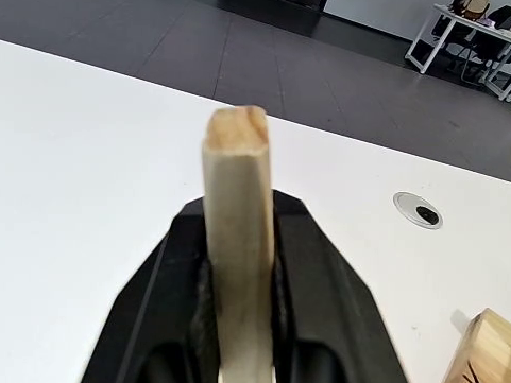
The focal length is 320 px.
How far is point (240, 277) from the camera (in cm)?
6.8
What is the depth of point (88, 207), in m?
0.27
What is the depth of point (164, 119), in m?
0.40
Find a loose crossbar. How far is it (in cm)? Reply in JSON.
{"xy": [238, 191], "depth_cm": 6.2}
